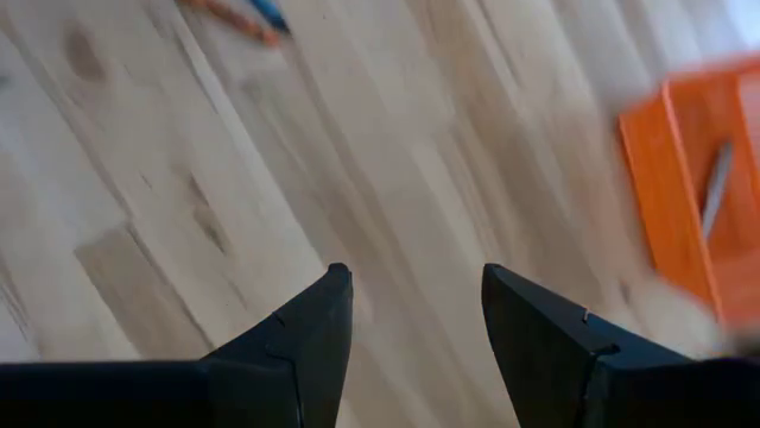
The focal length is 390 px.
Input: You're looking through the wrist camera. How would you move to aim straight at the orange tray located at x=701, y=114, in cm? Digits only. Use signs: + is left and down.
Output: [-21.5, -2.6]
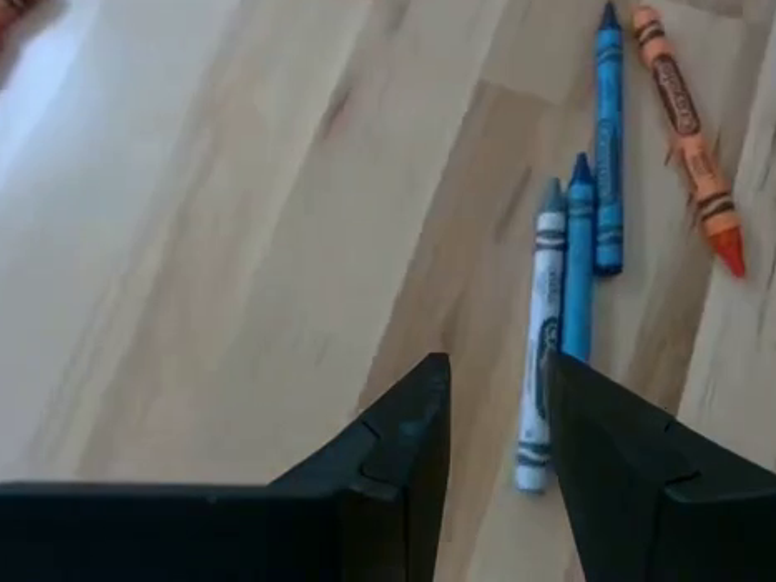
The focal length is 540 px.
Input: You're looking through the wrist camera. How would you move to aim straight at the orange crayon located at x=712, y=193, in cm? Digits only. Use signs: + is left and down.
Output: [-6.6, -2.7]
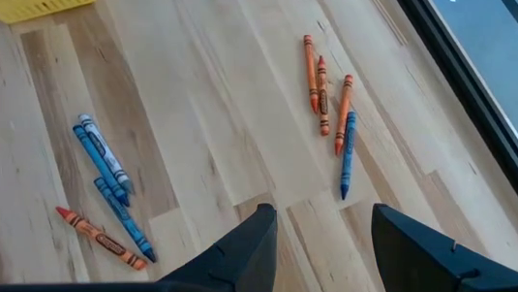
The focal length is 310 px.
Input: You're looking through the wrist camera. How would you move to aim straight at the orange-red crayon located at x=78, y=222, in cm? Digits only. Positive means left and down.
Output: [20.1, 8.7]
